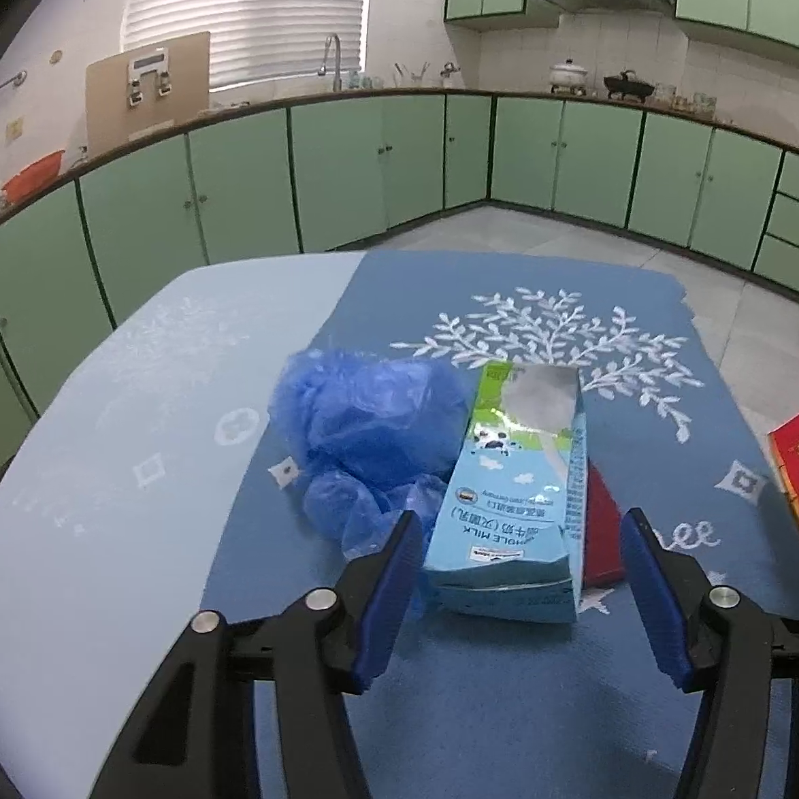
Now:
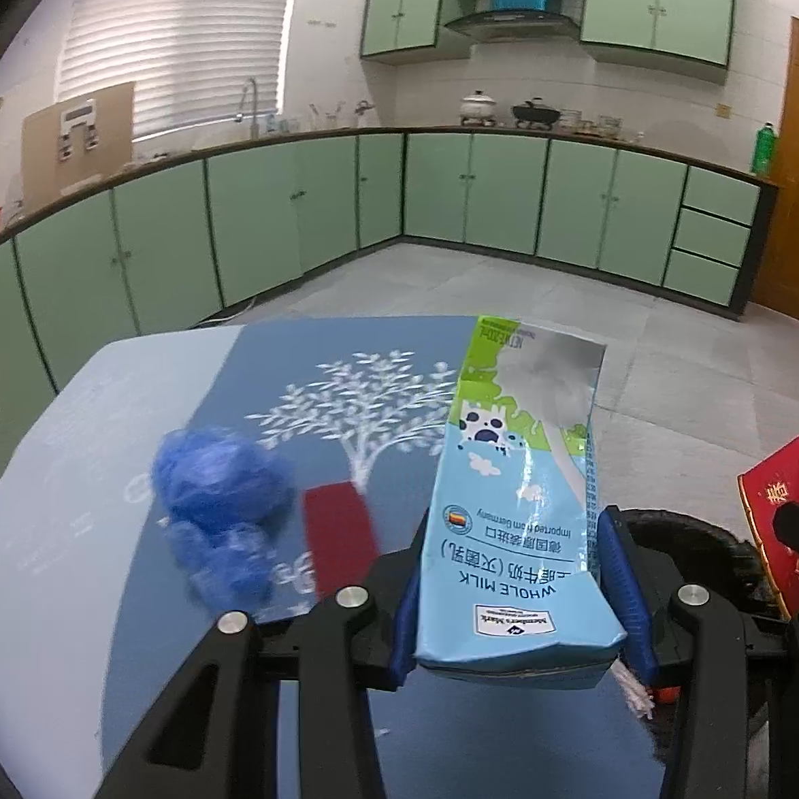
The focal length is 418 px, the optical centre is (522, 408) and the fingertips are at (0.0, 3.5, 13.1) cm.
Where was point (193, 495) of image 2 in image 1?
[363, 431]
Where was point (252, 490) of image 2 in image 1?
[451, 429]
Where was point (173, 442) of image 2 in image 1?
[308, 363]
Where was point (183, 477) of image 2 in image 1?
[347, 404]
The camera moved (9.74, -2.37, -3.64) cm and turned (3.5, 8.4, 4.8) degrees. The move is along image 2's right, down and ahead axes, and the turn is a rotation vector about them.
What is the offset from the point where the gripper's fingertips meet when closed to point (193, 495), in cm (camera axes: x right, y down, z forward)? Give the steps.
Same point in image 1: (363, 431)
Lens distortion: too large to triangulate
Depth by eye ~ 16.3 cm
Right of the camera ~ -17.0 cm
Down from the camera ~ 4.5 cm
From the fingertips = (right, down, depth) - fingertips = (-17.0, 4.5, 16.3) - (0.0, 3.5, 13.1) = (-17.0, 1.0, 3.2) cm
Between the fingers? no
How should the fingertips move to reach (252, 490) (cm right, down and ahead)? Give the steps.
Same point in image 1: (451, 429)
Lens distortion: too large to triangulate
Depth by eye ~ 19.1 cm
Right of the camera ~ -14.8 cm
Down from the camera ~ 4.5 cm
From the fingertips = (right, down, depth) - fingertips = (-14.8, 4.5, 19.1) - (0.0, 3.5, 13.1) = (-14.8, 1.0, 6.0) cm
Between the fingers? no
